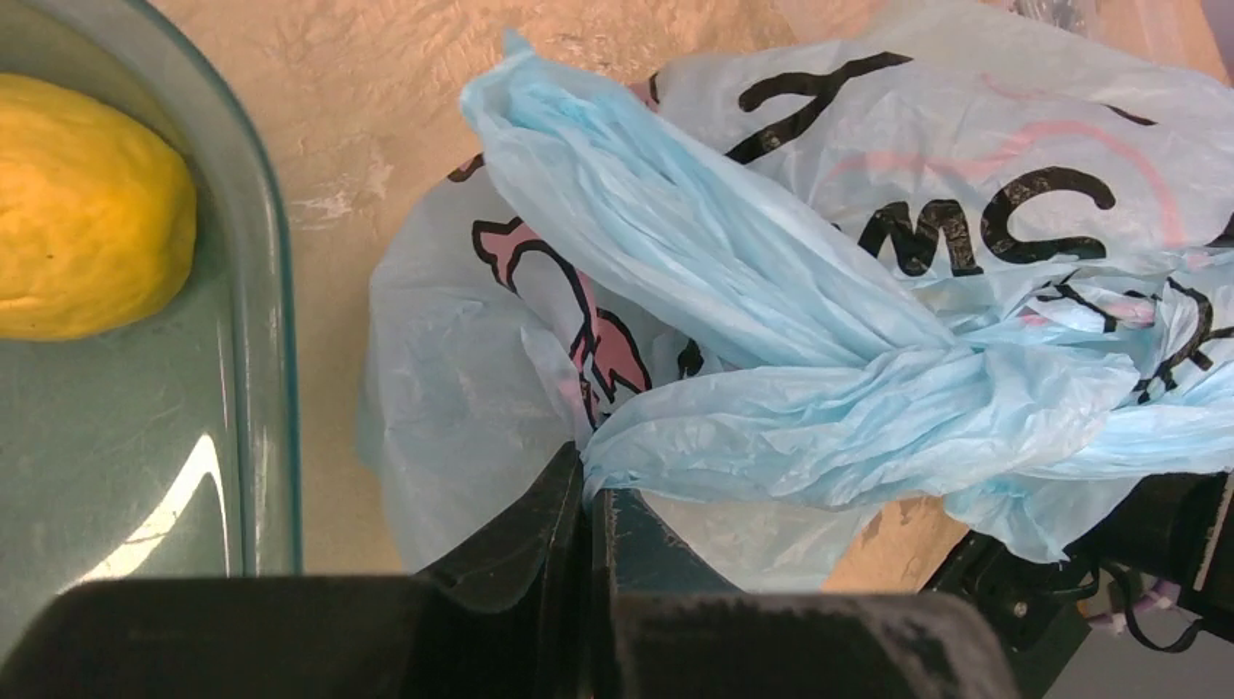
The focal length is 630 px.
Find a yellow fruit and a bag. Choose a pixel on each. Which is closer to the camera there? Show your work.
Yellow fruit: pixel (88, 211), depth ≈ 16.2 cm
Bag: pixel (815, 277), depth ≈ 12.4 cm
Comparison: 12.4 < 16.2
Answer: bag
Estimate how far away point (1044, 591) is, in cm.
36.6
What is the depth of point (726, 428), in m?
0.112
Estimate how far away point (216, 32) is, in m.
0.222
